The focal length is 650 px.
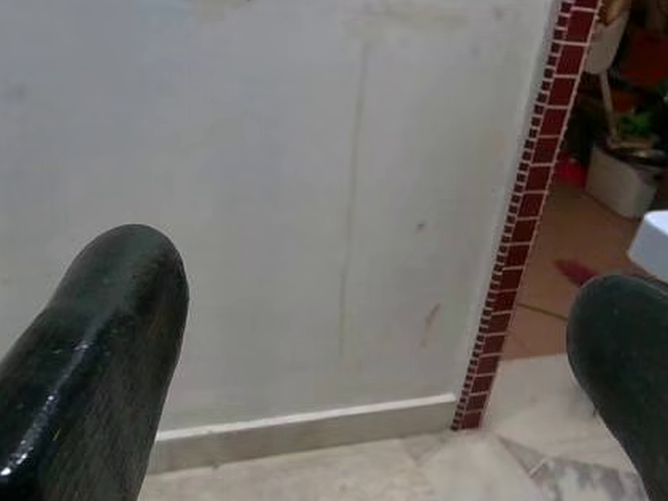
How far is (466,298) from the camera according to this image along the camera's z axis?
1.195 meters

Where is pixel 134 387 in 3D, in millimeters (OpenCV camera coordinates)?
(-24, 16, 78)

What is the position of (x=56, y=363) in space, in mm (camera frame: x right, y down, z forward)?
(-28, 11, 66)

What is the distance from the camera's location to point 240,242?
0.996 metres

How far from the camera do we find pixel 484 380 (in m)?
1.278

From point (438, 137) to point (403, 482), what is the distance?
25.01 inches

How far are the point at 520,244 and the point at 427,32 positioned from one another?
416mm

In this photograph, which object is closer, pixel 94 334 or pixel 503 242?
pixel 94 334

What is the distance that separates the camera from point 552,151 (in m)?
1.068

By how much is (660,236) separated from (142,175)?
2.175 feet

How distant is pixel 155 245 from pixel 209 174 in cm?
86.1

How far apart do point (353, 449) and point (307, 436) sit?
0.102 metres

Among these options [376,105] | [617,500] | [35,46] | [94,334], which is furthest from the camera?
[617,500]

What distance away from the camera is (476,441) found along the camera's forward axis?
130.3 centimetres

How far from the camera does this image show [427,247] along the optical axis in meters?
1.112

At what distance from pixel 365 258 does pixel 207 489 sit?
49.0 cm

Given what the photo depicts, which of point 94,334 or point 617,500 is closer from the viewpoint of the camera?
point 94,334

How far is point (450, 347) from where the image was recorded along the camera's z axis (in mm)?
1241

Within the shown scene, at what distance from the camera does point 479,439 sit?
51.52 inches

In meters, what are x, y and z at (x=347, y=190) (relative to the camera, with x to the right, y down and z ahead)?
(0.021, -0.095, 1.013)

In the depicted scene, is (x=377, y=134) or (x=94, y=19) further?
(x=377, y=134)

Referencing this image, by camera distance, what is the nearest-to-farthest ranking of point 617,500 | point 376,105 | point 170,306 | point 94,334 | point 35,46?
point 94,334, point 170,306, point 35,46, point 376,105, point 617,500

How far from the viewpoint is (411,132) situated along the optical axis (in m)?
1.001
